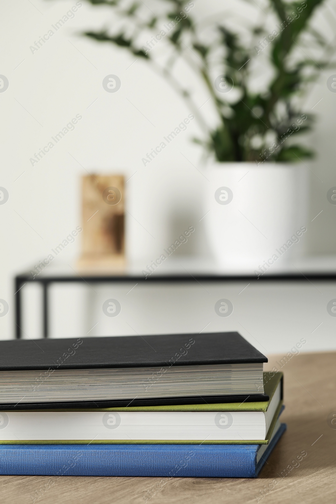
| the blurred white vase width (real) (meters) | 0.2 |
| the blurred white vase depth (from camera) (meters) | 1.4 |
